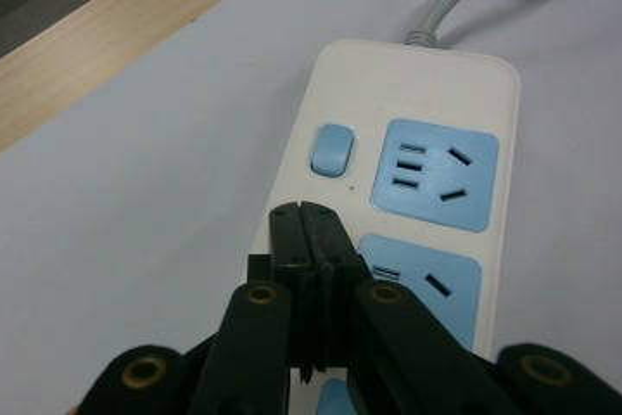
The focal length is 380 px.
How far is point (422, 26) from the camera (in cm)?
15.5
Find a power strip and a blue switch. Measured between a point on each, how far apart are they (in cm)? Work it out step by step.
Power strip: pixel (399, 151), depth ≈ 12.3 cm
Blue switch: pixel (334, 142), depth ≈ 12.6 cm
Difference in the image plane ≈ 2.1 cm
Depth difference = 12.6 - 12.3 = 0.3 cm
Distance = sqrt(difference in the image plane^2 + depth difference^2) = sqrt(2.1^2 + 0.3^2) = 2.1 cm
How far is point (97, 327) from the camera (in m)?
0.147
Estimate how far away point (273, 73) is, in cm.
18.4
